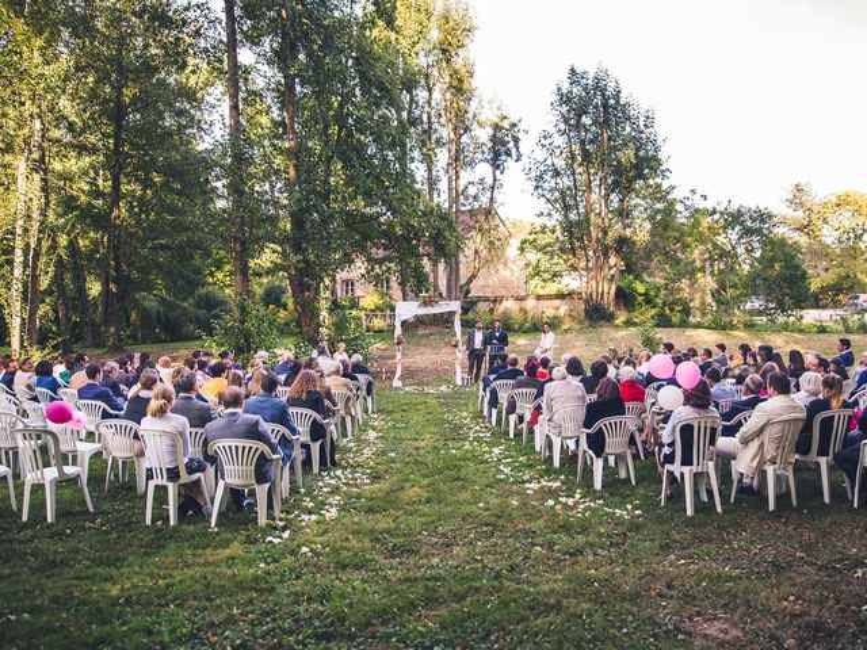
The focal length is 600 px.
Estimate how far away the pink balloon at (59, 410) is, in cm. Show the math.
Opposite edges: (44, 412), (73, 412)
Actual size ≈ 30.9 cm
Size in pixels = 73 − 44 = 29 px
Distance = focal length × actual size ÷ size in pixels = 600 × 30.9 ÷ 29 = 639.3 cm
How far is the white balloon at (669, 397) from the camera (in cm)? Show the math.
Opposite edges: (656, 397), (683, 397)
Actual size ≈ 32.4 cm
Size in pixels = 683 − 656 = 27 px
Distance = focal length × actual size ÷ size in pixels = 600 × 32.4 ÷ 27 = 720.0 cm
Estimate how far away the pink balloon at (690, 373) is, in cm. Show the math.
Opposite edges: (688, 360), (688, 390)
Actual size ≈ 31.1 cm
Size in pixels = 390 − 360 = 30 px
Distance = focal length × actual size ÷ size in pixels = 600 × 31.1 ÷ 30 = 622.0 cm
